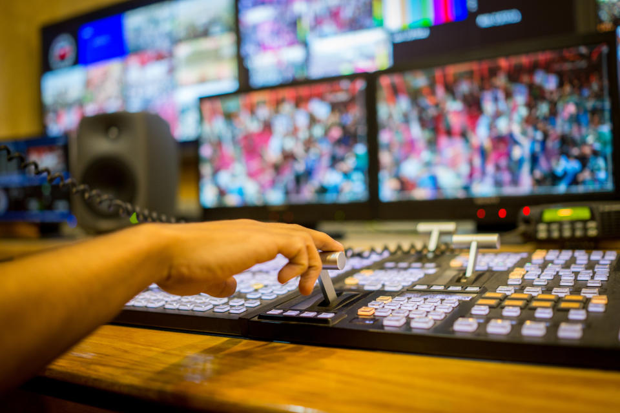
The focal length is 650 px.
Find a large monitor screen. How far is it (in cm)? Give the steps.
Pixel: (497, 128)
Edges: (379, 143), (609, 112)
Size in the image = sqrt((609 - 379)^2 + (143 - 112)^2) = 232 px
Actual size: about 49.3 cm
Depth = focal length * actual size / size in the image = 650 * 49.3 / 232 = 138.1 cm
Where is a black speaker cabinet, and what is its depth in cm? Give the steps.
Pixel: (123, 166)
Edges: (87, 230), (152, 113)
Size in the image = sqrt((152 - 87)^2 + (230 - 113)^2) = 134 px
Actual size: about 33.1 cm
Depth = focal length * actual size / size in the image = 650 * 33.1 / 134 = 160.6 cm
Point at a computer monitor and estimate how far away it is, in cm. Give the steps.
Pixel: (286, 153)
Edges: (199, 166), (367, 142)
Size in the image = sqrt((367 - 199)^2 + (166 - 142)^2) = 170 px
Actual size: about 41.7 cm
Depth = focal length * actual size / size in the image = 650 * 41.7 / 170 = 159.4 cm
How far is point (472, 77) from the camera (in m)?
1.400
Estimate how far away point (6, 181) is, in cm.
209.0
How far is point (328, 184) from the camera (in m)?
1.547
